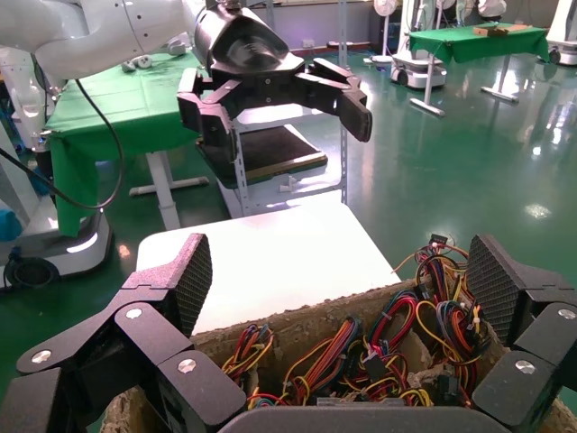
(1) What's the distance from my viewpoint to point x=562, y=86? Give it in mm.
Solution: Approximately 4061 millimetres
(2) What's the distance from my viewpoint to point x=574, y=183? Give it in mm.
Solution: Approximately 2364 millimetres
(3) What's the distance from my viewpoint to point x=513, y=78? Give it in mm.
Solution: Approximately 4411 millimetres
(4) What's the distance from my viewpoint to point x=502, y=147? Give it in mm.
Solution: Approximately 2855 millimetres
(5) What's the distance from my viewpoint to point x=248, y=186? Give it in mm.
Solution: Approximately 1776 millimetres
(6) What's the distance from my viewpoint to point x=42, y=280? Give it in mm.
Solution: Approximately 1810 millimetres
